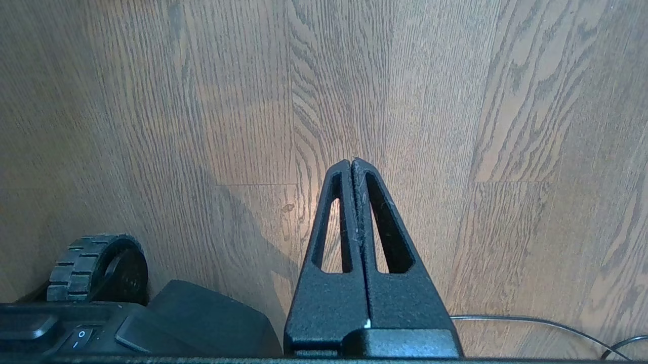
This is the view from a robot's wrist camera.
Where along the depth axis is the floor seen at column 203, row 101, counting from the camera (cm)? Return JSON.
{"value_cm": 42.8}
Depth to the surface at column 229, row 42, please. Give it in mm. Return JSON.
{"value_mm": 398}
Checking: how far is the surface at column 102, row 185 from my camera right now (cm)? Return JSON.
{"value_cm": 48.1}
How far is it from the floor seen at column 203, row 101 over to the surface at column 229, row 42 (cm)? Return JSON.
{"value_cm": 8.4}
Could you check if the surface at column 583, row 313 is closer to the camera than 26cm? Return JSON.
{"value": false}
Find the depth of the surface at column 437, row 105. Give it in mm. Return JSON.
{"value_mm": 422}
